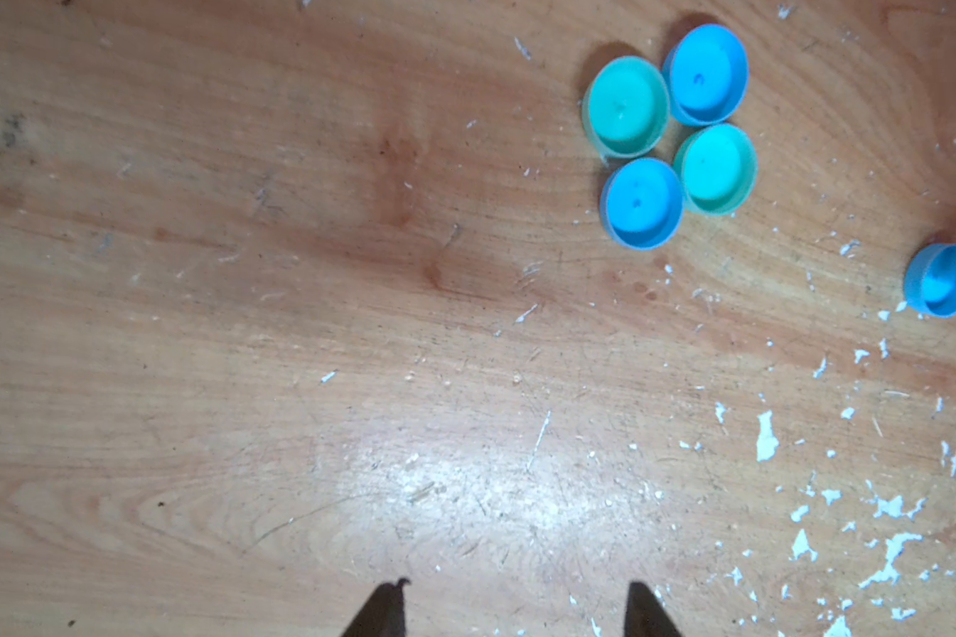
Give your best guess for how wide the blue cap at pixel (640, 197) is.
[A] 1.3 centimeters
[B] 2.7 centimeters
B
